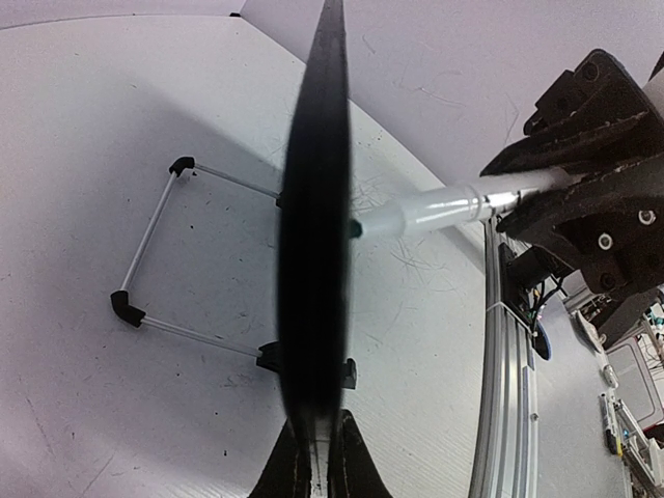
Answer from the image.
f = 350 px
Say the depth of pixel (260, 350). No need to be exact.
234 mm
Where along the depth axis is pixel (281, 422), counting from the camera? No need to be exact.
209 mm
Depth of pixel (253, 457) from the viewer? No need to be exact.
183 mm
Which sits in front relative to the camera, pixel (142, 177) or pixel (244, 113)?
pixel (142, 177)
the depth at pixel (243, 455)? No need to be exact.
181 mm
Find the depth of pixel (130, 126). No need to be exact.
289 mm
